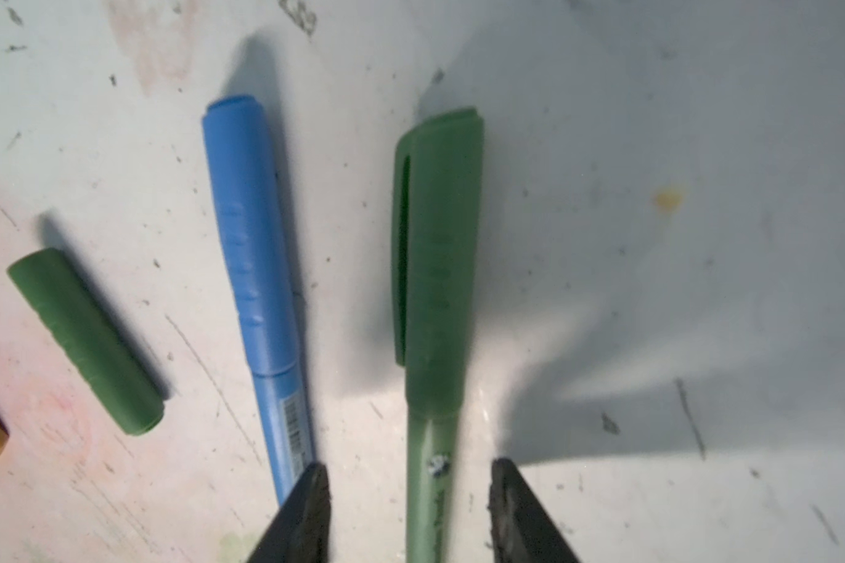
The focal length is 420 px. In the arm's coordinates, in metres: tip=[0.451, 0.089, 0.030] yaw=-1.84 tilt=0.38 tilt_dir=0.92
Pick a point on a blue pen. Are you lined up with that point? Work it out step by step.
Blue pen: at (251, 242)
Spot straight below the gripper: (404, 470)
Error right in the picture ~ -0.033 m
Error up in the picture ~ 0.050 m
Picture right, in the arm's axes = (cos(yaw), sin(yaw)) = (cos(-1.84), sin(-1.84)) = (-0.266, -0.964)
Picture up, in the arm's axes = (-sin(yaw), cos(yaw)) = (0.964, -0.266)
Move = error right * picture right + error up * picture up = -0.033 * (-0.266, -0.964) + 0.050 * (0.964, -0.266) = (0.057, 0.019) m
Goal = tip + move = (0.451, 0.089) + (0.057, 0.019) = (0.508, 0.108) m
Length of the move = sqrt(0.057**2 + 0.019**2) = 0.060 m
Lined up (within 0.02 m)? 0.060 >= 0.02, so no
